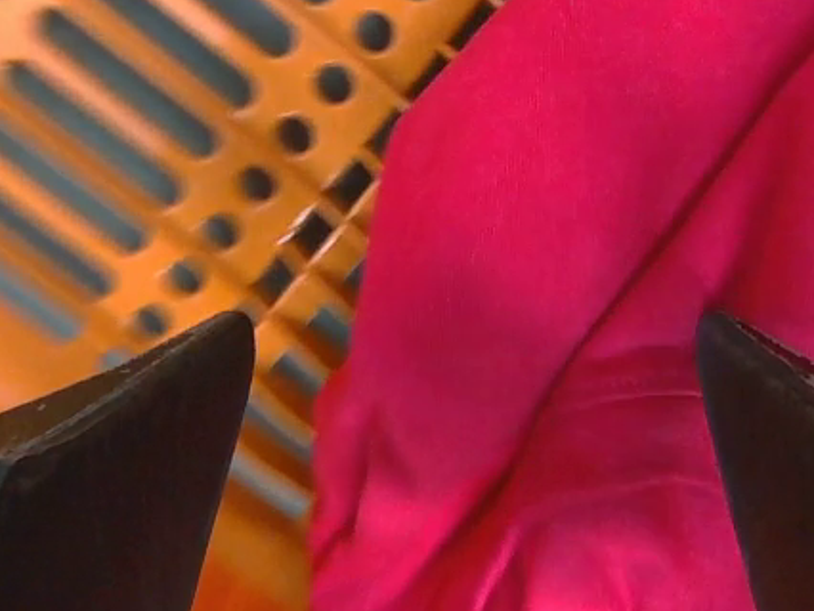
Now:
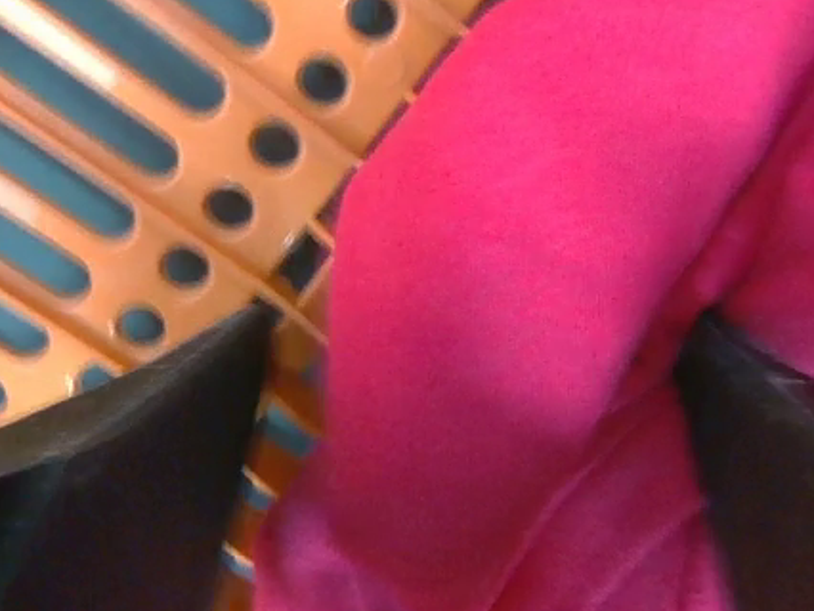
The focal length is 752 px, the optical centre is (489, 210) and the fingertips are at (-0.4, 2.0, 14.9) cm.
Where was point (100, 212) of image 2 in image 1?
[193, 136]
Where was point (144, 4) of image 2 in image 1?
out of view
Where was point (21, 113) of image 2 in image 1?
[136, 52]
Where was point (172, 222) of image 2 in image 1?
[249, 146]
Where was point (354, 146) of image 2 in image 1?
[398, 87]
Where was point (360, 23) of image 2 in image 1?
out of view
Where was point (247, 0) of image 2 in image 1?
out of view
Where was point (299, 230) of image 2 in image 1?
[350, 156]
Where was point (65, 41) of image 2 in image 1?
out of view
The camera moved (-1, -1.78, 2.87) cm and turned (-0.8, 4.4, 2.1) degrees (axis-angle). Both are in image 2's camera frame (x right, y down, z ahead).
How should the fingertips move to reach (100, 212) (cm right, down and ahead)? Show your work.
Match in image 1: (193, 136)
Lens distortion: small
Without the rotation = (193, 136) rotated by (0.8, -4.4, -2.1) degrees = (121, 135)
Disparity in y = 135 - 212 = -77 px
Pixels from centre = 135 - 210 = -75 px
Depth = (focal length × move down - pixels from centre × move ahead) / disparity = (752 × (-1.78) - (-75) × 2.87) / (-77) = (-1338.56 - (-215.25)) / (-77) = -1123.31 / (-77) = 14.6 cm
Right of the camera = (x - centre x) × depth / focal length = (100 - 489) × 14.6 / 752 = -7.6 cm
Down from the camera = (y - centre y) × depth / focal length = (212 - 210) × 14.6 / 752 = 0.0 cm
Offset = (right, down, depth) - fingertips = (-7.6, 0.0, 14.6) - (-0.4, 2.0, 14.9) = (-7.2, -2.0, -0.3) cm
Is that point where the fingertips would close? no
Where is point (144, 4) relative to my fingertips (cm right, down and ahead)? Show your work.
Match in image 1: out of view, so can't triangulate
Depth ≈ 13.1 cm
Right of the camera = (x - centre x) × depth / focal length = (144 - 489) × 13.1 / 752 = -6.0 cm
Down from the camera = (y - centre y) × depth / focal length = (4 - 210) × 13.1 / 752 = -3.6 cm
Offset = (right, down, depth) - fingertips = (-6.0, -3.6, 13.1) - (-0.4, 2.0, 14.9) = (-5.6, -5.6, -1.8) cm
Is that point where the fingertips would close? no
